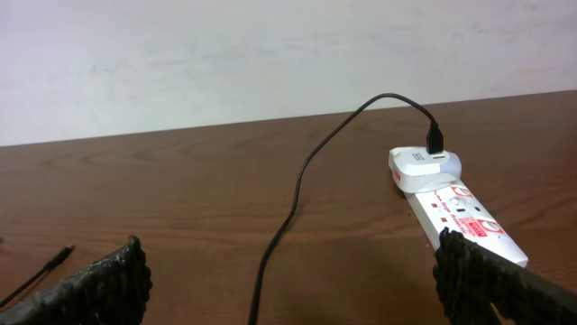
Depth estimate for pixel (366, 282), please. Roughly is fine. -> Looks like 27 cm.
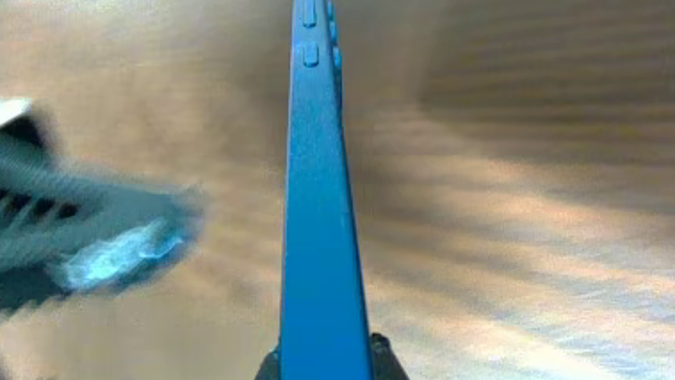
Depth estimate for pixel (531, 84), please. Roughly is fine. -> Looks like 21 cm.
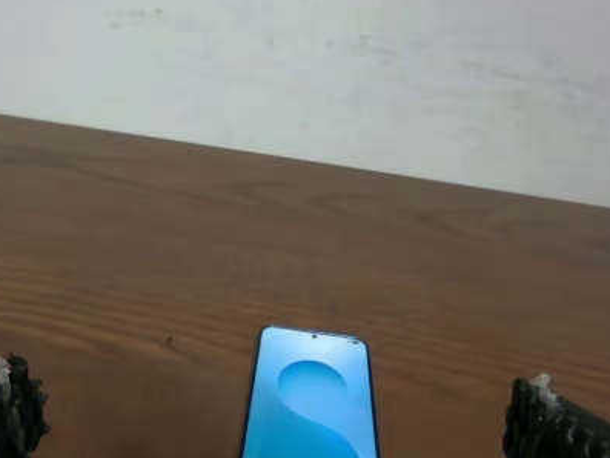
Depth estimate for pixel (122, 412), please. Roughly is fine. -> Looks like 27 cm.
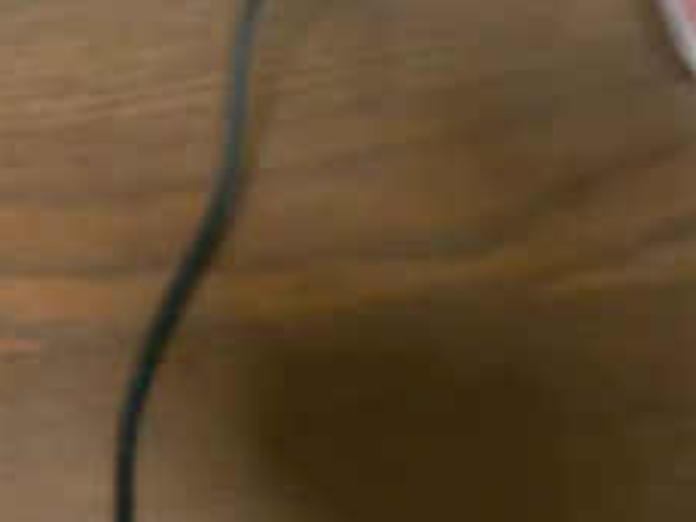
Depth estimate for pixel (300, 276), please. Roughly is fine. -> Looks like 29 cm.
